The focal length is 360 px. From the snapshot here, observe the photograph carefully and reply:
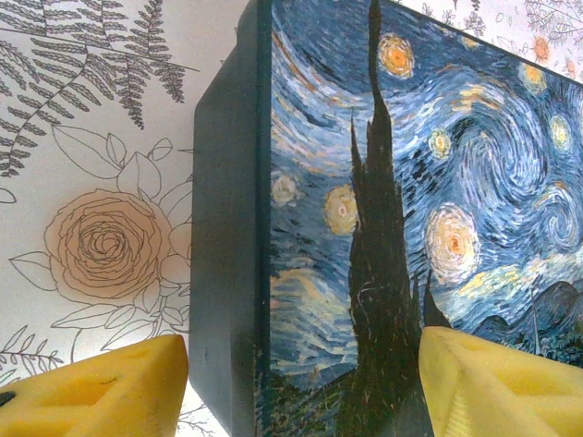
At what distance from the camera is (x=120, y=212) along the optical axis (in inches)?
5.16

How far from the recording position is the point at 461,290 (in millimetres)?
103

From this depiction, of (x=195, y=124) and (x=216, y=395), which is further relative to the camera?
(x=195, y=124)

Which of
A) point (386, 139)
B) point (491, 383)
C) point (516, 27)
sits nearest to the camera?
point (491, 383)

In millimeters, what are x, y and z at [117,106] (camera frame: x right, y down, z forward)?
(-65, -42, 134)

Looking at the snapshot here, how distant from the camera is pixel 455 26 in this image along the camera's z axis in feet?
0.774

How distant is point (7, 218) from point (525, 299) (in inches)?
6.65

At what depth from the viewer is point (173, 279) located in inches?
5.40

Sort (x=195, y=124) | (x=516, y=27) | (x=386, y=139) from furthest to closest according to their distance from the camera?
(x=516, y=27), (x=195, y=124), (x=386, y=139)

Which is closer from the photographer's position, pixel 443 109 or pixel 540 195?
pixel 443 109

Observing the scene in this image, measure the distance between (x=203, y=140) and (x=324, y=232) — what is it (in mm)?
66

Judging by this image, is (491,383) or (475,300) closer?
(491,383)

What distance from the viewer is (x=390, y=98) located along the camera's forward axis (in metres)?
0.094

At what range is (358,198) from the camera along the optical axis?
0.287 ft

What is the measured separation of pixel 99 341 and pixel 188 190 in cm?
6.2

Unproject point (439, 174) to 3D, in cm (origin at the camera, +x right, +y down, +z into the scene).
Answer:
(4.2, -1.3, 10.1)

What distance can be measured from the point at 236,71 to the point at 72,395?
0.082 m

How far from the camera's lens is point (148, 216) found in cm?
13.5

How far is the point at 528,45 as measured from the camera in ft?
0.912

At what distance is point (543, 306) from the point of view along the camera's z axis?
0.119 m

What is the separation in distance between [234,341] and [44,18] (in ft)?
0.423

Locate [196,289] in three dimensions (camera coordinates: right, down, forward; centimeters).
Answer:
(-3.4, 2.5, 12.9)
